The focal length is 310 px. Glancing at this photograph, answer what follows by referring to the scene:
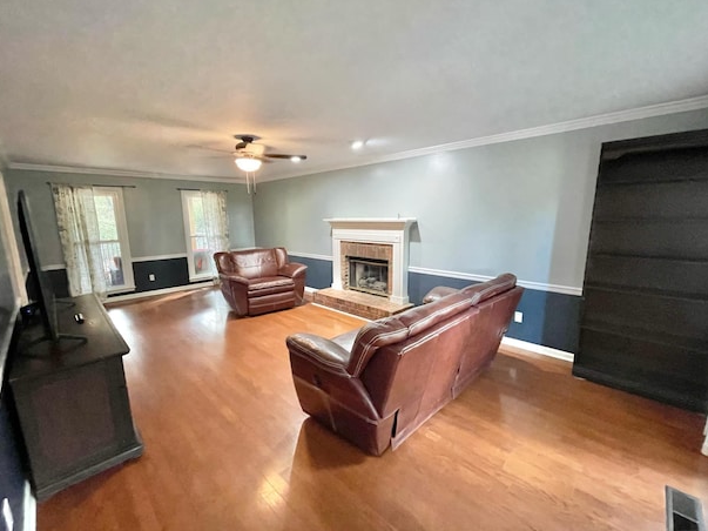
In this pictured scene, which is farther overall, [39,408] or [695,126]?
[695,126]

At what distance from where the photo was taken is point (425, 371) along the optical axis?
190 cm

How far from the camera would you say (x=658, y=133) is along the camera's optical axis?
255cm

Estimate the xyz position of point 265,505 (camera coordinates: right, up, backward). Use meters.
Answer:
(-0.47, -1.27, -1.60)

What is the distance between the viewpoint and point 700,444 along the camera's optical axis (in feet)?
6.72

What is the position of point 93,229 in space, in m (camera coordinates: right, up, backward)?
(-4.44, 0.61, -5.12)

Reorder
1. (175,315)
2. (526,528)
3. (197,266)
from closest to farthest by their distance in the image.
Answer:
1. (526,528)
2. (175,315)
3. (197,266)

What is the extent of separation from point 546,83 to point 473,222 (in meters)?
1.75

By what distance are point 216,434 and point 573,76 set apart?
3.34 m

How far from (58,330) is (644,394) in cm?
447

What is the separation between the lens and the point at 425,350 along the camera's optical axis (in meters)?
1.76

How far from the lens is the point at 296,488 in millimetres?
1701

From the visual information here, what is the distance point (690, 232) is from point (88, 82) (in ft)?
14.1

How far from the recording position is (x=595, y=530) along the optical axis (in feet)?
4.89

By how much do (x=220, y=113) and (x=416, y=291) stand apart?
3.17 m

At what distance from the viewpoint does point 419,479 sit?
69.5 inches

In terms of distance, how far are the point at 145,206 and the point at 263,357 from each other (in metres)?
4.33

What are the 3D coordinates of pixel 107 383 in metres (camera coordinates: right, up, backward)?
(-1.46, -0.70, -1.77)

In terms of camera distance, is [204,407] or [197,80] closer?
[197,80]

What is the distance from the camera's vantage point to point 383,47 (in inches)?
62.2

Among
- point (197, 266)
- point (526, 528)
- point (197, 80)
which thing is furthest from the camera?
point (197, 266)

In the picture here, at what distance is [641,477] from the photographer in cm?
179

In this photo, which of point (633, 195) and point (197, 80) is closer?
point (197, 80)
